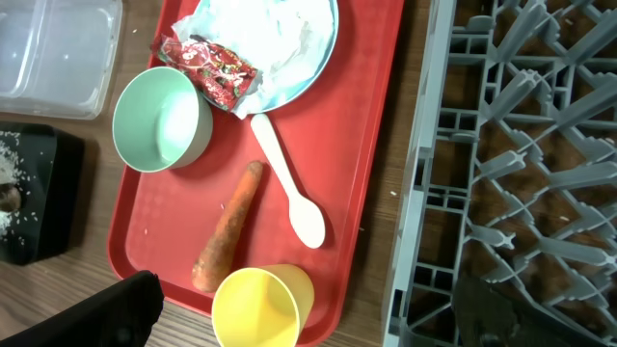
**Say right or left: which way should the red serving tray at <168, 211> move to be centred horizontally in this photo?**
right

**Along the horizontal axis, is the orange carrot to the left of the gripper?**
yes

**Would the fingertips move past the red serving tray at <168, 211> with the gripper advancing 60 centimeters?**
yes

